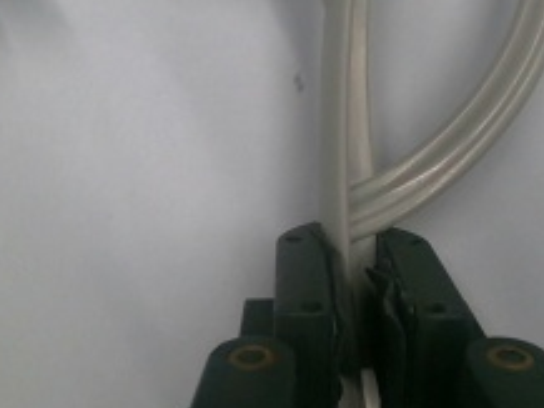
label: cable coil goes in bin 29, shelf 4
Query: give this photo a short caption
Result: dark gripper holding a pale, looping cord
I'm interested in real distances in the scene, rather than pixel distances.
Query: how far the spot at pixel (18, 41) from the spot at pixel (374, 246)
Round it.
Result: Approx. 10 centimetres.
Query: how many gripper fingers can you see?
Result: two
Query: Based on this photo, what's the distance between the spot located at (342, 126) and the spot at pixel (505, 221)? Round it.
Result: Approx. 5 centimetres.
Query: The spot at pixel (61, 374) and the spot at pixel (482, 351): distance? Round it.
Result: Approx. 11 centimetres.
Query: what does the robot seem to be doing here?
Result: gripping a pale cable or tube
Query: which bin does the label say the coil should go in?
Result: it should go in bin 29.
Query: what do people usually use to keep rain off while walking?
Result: an umbrella or a raincoat
Query: depth of the spot located at (342, 126)
Round it.
Result: Approx. 11 centimetres.
